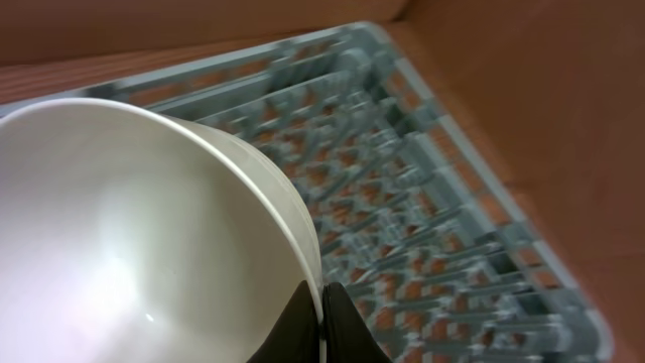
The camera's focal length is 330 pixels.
1. What's the range from the camera to pixel [473, 295]?
Roughly 41.3 cm.
2. Give me the depth of pixel [247, 65].
Estimated at 35.2 cm.
3. Which is the closer of the two, pixel [220, 245] or pixel [479, 20]?
Pixel [220, 245] is nearer.
4. How far are pixel [473, 295] and pixel [220, 245] from each other?
Close to 38.6 cm.
5. Please tell me the depth of pixel [191, 284] as seen from the camera.
13.4 cm from the camera.
6. Kindly provide the distance between pixel [247, 65] and pixel [102, 72].
Estimated: 18.0 cm.
